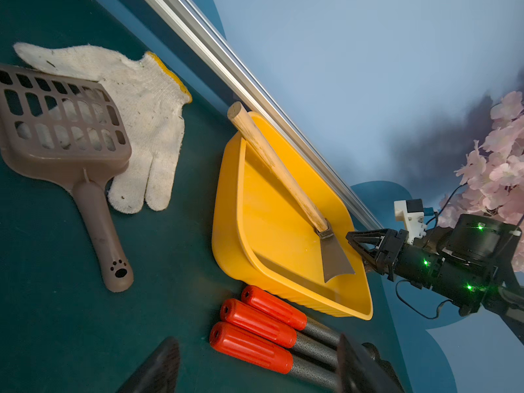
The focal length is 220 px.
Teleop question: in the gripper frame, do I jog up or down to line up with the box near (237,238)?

down

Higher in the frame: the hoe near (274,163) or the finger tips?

the hoe near (274,163)

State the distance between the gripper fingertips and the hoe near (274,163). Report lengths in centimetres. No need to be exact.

~25 cm

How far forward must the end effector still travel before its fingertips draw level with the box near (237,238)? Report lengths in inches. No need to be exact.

~5 in

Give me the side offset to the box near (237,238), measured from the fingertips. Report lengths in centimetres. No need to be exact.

left by 2 cm

